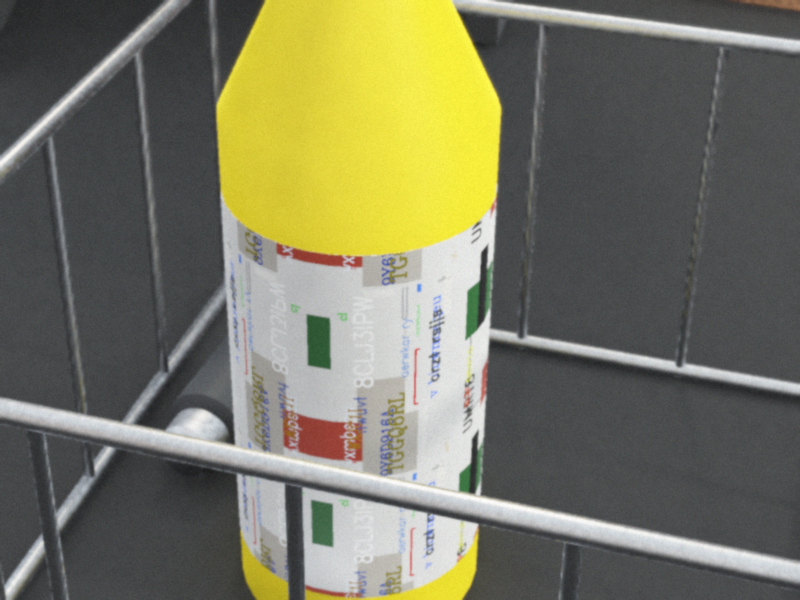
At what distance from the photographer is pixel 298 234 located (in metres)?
0.33

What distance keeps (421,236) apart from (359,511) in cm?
7.5

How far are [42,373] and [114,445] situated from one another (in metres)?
0.21

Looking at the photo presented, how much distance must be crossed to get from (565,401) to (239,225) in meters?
0.17

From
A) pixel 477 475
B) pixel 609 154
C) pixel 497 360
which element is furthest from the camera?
pixel 609 154

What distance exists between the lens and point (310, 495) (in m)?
0.37

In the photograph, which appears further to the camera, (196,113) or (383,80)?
(196,113)

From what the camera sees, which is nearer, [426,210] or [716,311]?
[426,210]

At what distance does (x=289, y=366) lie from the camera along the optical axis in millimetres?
349

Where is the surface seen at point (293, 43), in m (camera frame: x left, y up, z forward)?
(0.022, 0.052, 0.318)

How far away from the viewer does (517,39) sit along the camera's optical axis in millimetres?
689

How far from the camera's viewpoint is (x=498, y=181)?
1.919ft

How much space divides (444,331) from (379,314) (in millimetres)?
18

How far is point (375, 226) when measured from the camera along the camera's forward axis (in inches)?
12.80

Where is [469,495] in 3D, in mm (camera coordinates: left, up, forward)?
(-12, -33, 264)

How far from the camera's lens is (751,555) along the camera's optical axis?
0.25m

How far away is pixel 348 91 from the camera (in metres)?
0.32

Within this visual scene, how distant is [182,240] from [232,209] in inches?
8.27

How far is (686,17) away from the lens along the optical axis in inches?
27.99

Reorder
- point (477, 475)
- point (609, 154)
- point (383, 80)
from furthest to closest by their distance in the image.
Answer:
point (609, 154) → point (477, 475) → point (383, 80)

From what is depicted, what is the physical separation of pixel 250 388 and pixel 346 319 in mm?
38

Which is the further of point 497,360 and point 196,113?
point 196,113

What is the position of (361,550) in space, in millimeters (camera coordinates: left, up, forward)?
(9, -60, 375)
